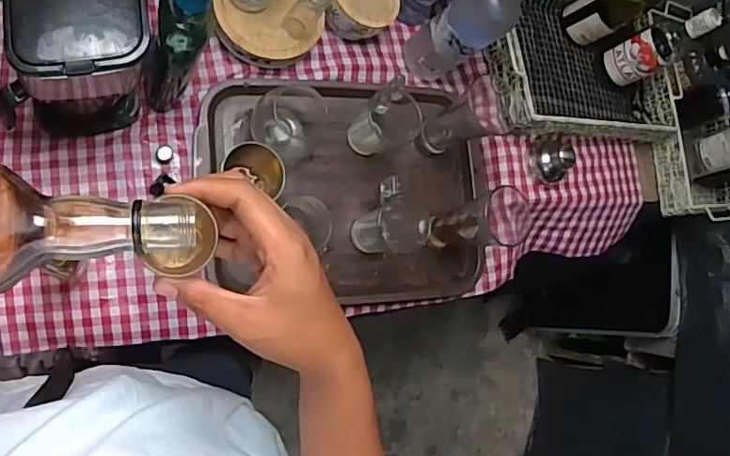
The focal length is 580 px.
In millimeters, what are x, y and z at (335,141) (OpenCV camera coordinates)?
(-39, -117, 793)

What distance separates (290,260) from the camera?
1.049 ft

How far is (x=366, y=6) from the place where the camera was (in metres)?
0.751

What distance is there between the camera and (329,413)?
359 millimetres

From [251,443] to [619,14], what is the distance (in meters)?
0.846

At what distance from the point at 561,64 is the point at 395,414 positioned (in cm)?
100.7

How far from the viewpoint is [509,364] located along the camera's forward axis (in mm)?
1678

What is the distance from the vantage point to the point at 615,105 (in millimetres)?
980

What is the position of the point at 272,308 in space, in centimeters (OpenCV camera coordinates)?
(-5.1, 4.5, 32.2)

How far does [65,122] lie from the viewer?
630 mm

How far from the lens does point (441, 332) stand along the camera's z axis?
1587 mm

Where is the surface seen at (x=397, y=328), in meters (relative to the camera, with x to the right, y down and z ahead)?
(0.090, 0.254, 1.494)

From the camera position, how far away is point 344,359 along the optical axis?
349mm

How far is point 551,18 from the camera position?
36.50 inches
